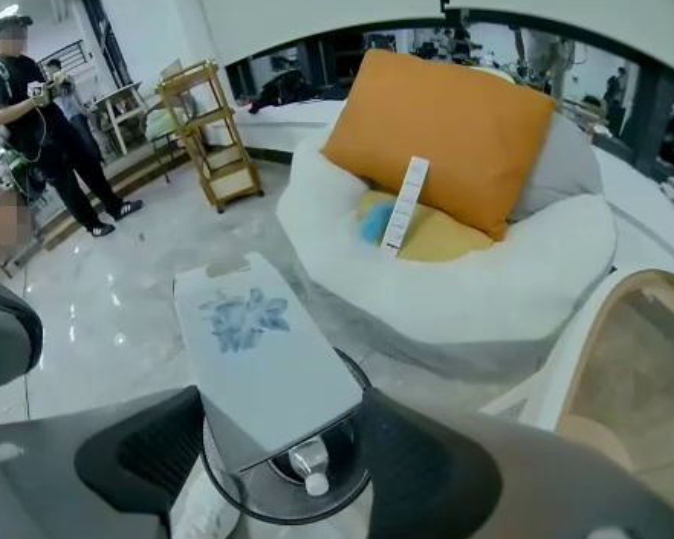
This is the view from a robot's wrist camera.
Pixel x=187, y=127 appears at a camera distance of 83 cm.
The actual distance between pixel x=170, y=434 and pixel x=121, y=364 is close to 81 cm.
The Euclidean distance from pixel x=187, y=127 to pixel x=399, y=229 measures 105 cm.
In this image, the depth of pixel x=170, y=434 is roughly 5 cm.
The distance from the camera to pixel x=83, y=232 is 120 cm.
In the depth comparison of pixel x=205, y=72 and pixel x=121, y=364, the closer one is pixel x=121, y=364.
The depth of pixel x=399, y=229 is 51 cm.
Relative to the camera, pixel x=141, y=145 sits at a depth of 198 cm.
